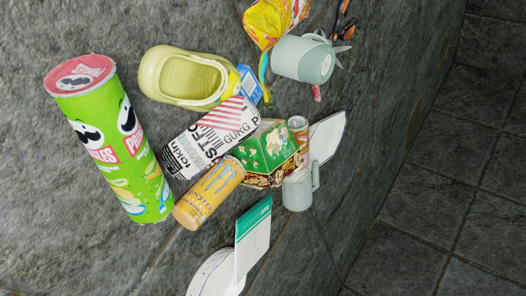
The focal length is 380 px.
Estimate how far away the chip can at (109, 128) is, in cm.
46.5
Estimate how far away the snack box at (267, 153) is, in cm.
73.6
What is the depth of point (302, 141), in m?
0.90
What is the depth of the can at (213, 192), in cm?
67.6
